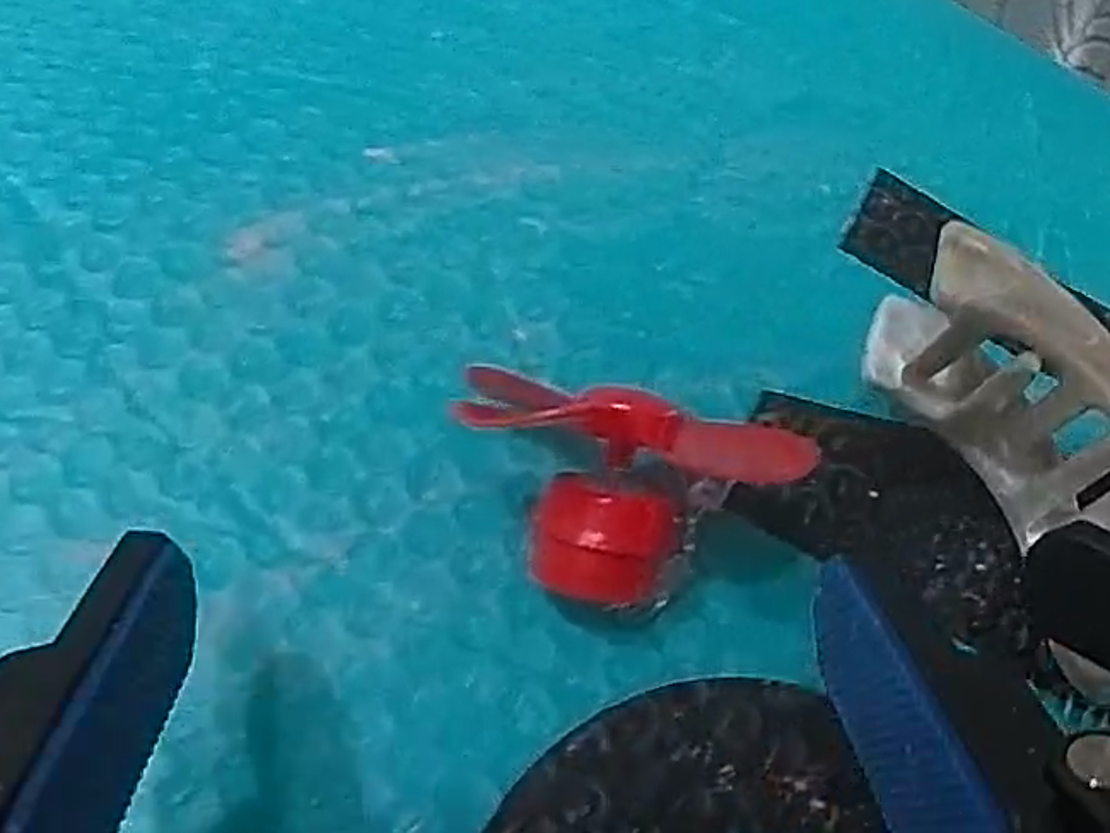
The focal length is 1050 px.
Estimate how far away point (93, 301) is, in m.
0.167
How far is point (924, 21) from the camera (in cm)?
22.9
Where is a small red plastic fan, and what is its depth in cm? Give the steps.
Position in the image: (607, 530)
Opposite edges: (588, 603), (647, 393)
Apparent span = √((647 − 588)² + (603 − 393)²) = 218 px
True span ≈ 3.0 cm
Distance = focal length × true span ÷ apparent span = 1050 × 3.0 ÷ 218 = 14.4 cm
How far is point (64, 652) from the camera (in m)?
0.089
